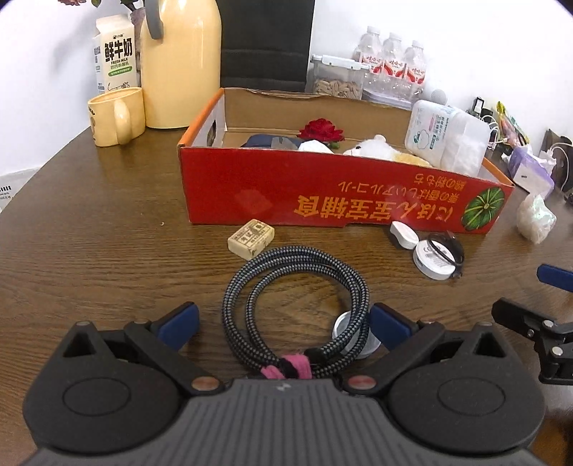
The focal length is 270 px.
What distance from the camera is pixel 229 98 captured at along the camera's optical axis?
33.8cm

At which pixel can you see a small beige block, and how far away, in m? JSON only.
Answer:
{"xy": [250, 238], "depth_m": 0.192}

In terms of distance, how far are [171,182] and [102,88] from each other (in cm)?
34.2

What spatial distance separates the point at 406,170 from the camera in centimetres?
18.6

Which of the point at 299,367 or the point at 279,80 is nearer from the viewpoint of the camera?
the point at 299,367

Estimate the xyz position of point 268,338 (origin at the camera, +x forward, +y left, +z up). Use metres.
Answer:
(0.149, 0.010, -0.057)

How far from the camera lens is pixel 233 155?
17.1 centimetres

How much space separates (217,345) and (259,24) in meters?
0.54

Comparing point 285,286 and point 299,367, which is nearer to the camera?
point 299,367

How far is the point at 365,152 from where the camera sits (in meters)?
0.26

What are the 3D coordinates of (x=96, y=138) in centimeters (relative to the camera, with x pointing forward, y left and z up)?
(32.3, 29.7, 16.0)

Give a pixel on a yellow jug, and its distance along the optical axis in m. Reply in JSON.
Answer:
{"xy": [181, 61], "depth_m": 0.313}

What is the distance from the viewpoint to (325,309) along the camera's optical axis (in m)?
0.17

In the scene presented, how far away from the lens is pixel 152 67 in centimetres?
31.1

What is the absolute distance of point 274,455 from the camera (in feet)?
0.12

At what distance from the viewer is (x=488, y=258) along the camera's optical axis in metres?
0.22

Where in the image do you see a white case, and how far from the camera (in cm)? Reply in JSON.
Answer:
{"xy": [403, 233], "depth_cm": 21.0}

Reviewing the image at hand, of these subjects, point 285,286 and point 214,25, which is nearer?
point 285,286

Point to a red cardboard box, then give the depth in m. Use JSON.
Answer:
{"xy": [343, 193], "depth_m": 0.200}

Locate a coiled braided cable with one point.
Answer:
[297,297]

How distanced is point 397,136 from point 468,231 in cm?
22.2

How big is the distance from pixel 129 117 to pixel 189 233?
0.752 feet

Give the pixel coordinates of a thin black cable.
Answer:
(456, 249)
